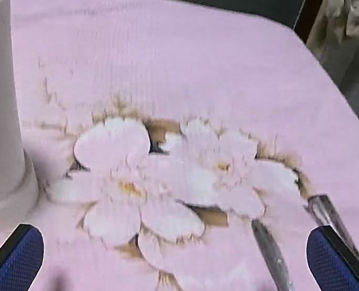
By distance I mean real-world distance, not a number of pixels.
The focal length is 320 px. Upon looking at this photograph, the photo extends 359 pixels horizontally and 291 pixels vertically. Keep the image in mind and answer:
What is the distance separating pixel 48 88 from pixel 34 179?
0.313 feet

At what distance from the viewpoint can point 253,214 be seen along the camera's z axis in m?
0.203

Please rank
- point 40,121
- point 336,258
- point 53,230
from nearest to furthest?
point 336,258 < point 53,230 < point 40,121

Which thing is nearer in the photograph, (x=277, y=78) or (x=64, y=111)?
(x=64, y=111)

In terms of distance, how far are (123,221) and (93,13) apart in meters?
0.262

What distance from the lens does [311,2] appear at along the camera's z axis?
856 mm

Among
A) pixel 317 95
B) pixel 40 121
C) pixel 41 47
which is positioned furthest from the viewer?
pixel 317 95

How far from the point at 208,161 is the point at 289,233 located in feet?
0.253

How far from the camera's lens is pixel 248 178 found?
229mm

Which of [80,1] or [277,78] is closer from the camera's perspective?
[277,78]

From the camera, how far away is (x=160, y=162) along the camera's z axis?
0.719ft

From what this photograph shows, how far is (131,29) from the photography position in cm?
33.9

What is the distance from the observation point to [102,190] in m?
0.195

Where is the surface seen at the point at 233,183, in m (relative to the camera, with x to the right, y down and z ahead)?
(0.037, 0.026, 0.222)

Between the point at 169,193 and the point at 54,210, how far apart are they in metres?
0.073

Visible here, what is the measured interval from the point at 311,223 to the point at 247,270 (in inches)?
2.59

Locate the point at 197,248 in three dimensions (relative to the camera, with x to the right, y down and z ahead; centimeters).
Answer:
(1.1, 5.8, 17.7)

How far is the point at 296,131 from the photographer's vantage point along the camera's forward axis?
0.927ft

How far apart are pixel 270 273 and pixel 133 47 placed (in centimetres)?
24.6

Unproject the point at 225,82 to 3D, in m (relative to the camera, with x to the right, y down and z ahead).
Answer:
(0.045, -0.062, 0.309)

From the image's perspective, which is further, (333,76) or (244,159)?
(333,76)

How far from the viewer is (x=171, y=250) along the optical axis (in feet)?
0.565

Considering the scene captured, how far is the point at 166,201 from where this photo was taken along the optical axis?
0.645 ft
